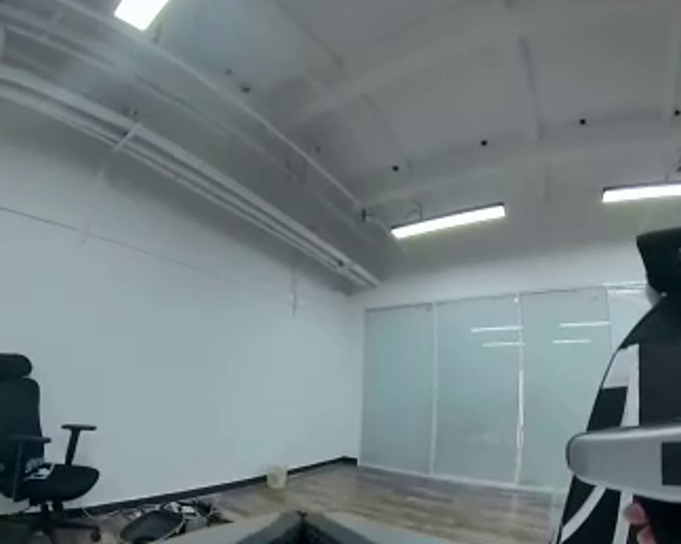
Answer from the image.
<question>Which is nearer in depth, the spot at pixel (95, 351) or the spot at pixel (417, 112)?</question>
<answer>spot at pixel (95, 351)</answer>
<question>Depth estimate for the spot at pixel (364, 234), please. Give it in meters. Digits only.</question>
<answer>4.57</answer>
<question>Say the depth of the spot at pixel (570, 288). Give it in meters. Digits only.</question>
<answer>3.47</answer>
